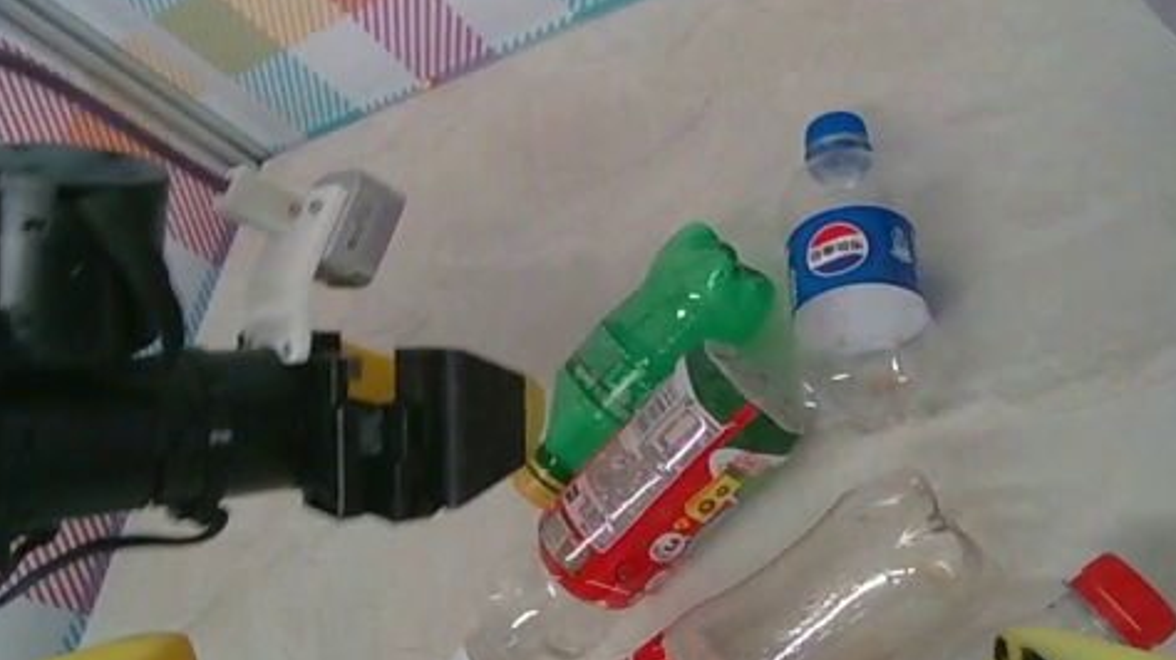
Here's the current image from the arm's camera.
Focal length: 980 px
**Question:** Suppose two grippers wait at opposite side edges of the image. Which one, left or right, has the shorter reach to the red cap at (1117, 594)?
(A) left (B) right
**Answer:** B

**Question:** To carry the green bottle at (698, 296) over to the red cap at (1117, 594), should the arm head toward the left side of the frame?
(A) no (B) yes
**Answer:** A

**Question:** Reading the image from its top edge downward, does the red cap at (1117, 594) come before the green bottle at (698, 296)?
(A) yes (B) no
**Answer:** B

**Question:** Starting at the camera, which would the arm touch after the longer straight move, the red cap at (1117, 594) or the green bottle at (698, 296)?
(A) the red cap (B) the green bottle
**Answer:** B

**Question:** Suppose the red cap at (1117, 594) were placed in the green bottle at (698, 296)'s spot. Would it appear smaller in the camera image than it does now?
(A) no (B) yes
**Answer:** B

